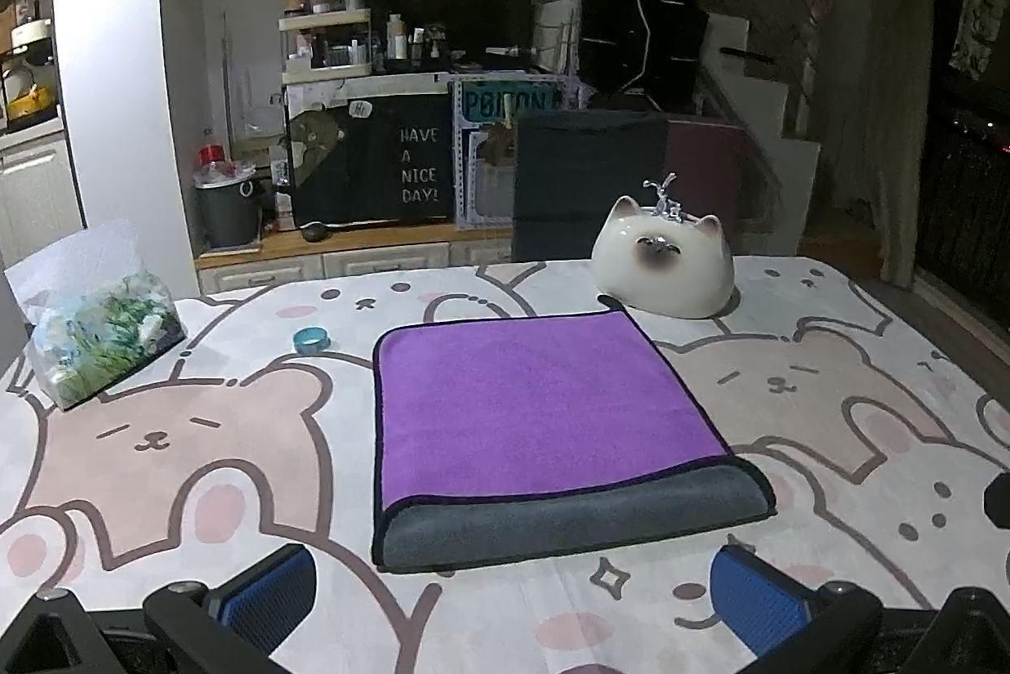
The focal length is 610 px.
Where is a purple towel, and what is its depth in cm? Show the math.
Location: (521, 407)
Edges: (380, 422), (684, 386)
Span in the image = √((684 − 380)² + (422 − 386)²) = 306 px
Physical span ≈ 29.1 cm
Distance = focal length × physical span ÷ span in the image = 610 × 29.1 ÷ 306 = 58.0 cm
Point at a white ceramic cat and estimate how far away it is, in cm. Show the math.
Location: (661, 260)
Edges: (608, 219), (734, 284)
Span in the image = √((734 − 608)² + (284 − 219)²) = 142 px
Physical span ≈ 17.1 cm
Distance = focal length × physical span ÷ span in the image = 610 × 17.1 ÷ 142 = 73.5 cm
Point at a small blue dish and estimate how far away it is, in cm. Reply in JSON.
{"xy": [308, 341], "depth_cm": 63.0}
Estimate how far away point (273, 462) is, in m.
0.484
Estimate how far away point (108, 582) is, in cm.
36.7
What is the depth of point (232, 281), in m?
2.161
